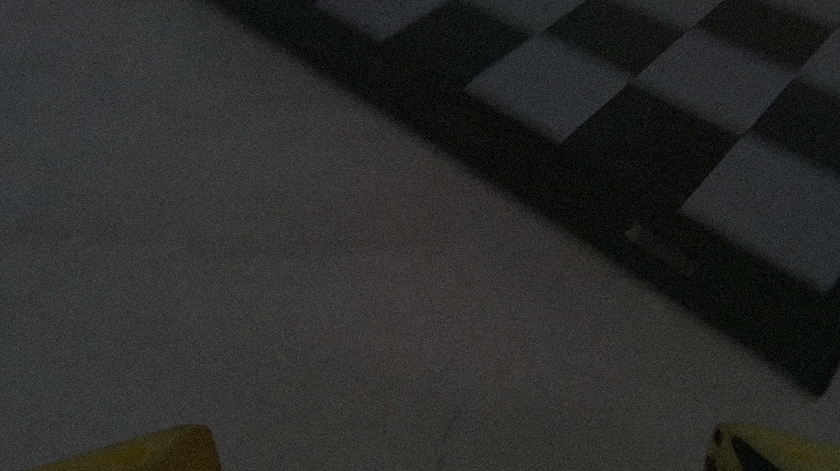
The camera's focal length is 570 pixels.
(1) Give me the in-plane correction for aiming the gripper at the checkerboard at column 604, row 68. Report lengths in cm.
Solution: right 5.0 cm, up 4.1 cm
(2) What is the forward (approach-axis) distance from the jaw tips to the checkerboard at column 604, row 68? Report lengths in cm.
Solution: 13.2 cm
